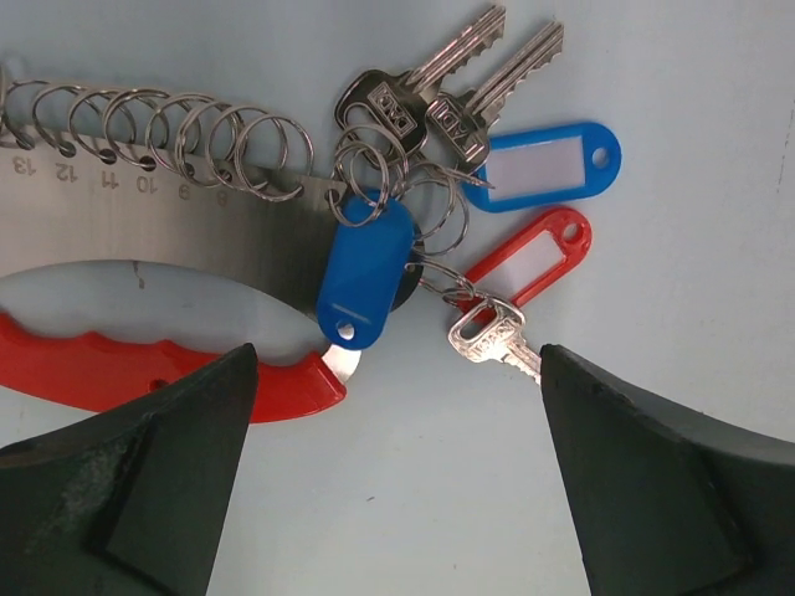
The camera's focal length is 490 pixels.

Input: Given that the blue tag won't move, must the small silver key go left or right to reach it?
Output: left
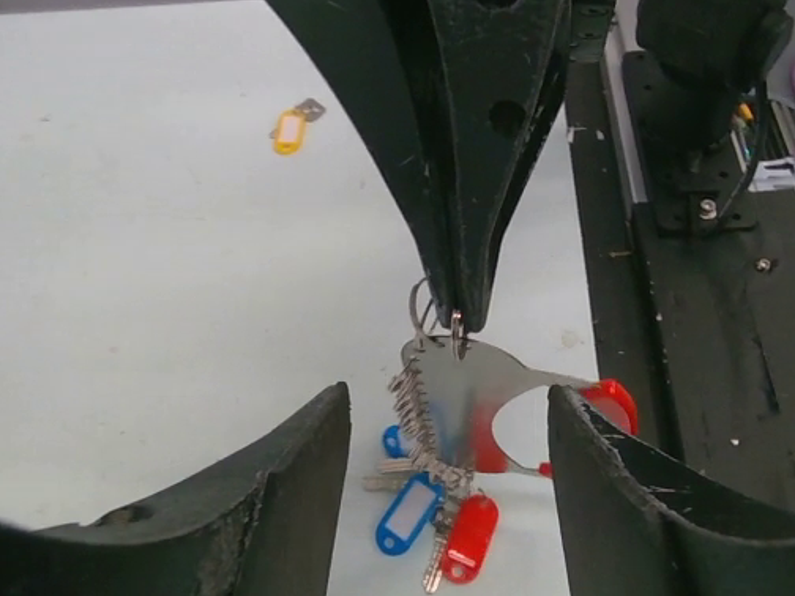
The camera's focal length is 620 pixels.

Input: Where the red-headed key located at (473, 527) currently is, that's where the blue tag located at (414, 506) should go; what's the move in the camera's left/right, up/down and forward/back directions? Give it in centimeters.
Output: right: 3.3 cm / down: 0.7 cm / back: 1.2 cm
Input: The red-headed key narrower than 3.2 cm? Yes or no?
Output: yes
